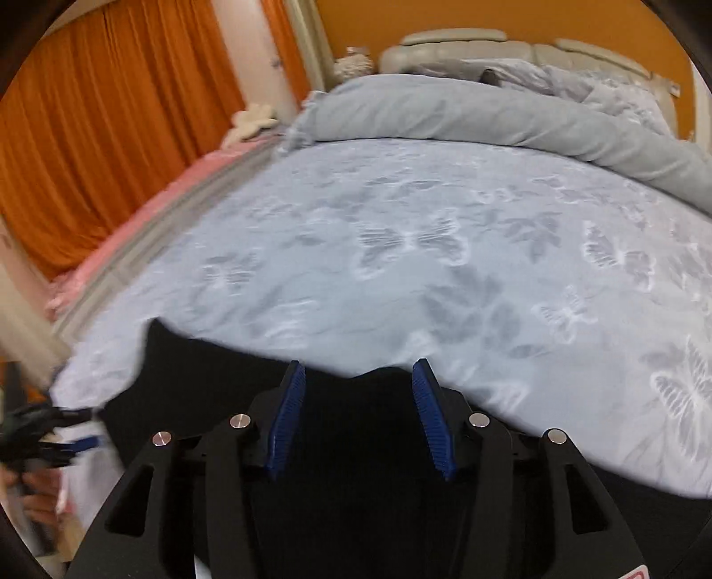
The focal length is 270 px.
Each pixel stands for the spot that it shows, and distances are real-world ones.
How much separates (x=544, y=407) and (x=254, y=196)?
27.30 inches

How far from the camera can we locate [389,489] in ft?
0.47

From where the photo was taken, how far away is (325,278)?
32.5cm

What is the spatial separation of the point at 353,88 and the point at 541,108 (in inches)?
25.18

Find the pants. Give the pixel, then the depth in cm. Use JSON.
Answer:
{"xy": [356, 490], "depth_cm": 14.7}

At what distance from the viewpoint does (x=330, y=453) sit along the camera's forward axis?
16.5 centimetres

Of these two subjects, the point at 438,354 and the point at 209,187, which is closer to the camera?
the point at 438,354

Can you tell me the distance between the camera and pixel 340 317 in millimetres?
277

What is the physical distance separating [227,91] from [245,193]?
72.40 inches

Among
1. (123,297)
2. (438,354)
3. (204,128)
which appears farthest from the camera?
(204,128)

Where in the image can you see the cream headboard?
[467,40]

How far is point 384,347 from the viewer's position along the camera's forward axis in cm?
24.0

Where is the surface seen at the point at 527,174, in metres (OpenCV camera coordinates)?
(0.324, -0.239, 0.415)

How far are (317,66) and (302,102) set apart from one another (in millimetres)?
299

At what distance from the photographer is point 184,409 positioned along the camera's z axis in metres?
0.21

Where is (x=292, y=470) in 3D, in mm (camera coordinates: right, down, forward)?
(-45, 118, 162)

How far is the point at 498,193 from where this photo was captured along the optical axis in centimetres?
38.2

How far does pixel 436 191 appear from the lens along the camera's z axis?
16.58 inches

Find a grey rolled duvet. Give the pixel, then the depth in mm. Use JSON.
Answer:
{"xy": [489, 116], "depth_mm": 531}

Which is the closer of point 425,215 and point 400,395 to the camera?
point 400,395

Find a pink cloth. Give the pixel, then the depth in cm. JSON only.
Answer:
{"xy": [155, 209], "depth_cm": 122.1}
